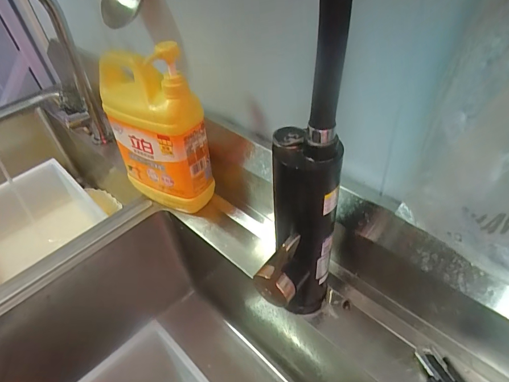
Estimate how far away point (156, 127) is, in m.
0.452
